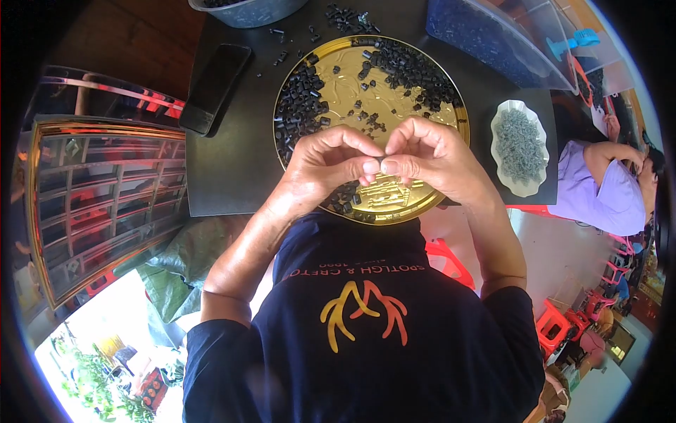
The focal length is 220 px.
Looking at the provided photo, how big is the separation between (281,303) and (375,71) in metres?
0.34

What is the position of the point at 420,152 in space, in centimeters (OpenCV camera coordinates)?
(9.6, -8.0, 23.9)

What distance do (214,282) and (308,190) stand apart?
0.681 ft

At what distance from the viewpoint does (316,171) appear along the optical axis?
0.698ft

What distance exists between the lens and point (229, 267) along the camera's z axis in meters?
0.27

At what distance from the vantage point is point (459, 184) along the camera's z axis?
0.621 feet

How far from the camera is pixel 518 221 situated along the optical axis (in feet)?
3.59

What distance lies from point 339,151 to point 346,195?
8.7cm

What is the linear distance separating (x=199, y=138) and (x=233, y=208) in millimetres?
133

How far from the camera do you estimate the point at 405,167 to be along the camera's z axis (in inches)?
7.99

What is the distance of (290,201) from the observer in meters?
0.23

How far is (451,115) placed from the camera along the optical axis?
0.29m

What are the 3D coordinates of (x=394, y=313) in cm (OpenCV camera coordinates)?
(5.1, 9.0, 19.0)

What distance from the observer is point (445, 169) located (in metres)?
0.19

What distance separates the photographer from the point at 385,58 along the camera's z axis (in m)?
0.26

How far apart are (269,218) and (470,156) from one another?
0.755ft

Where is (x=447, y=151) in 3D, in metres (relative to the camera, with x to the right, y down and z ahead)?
(0.106, -0.068, 0.189)
